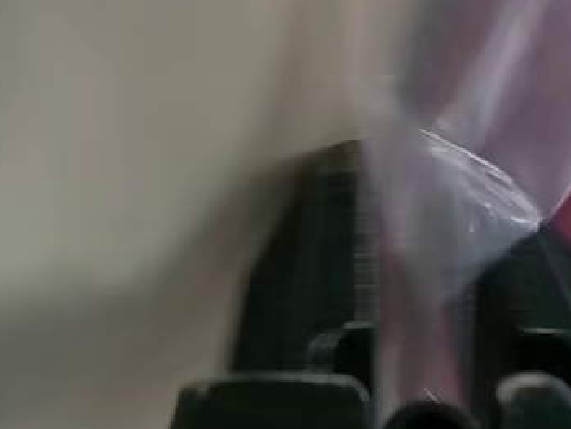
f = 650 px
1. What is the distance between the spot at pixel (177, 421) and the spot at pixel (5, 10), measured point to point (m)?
0.040 m
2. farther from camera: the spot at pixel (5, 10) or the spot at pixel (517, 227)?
The spot at pixel (517, 227)
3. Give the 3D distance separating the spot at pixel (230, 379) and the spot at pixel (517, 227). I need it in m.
0.041 m
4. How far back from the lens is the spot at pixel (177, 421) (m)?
0.059 m
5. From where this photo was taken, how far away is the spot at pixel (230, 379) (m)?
0.061 m
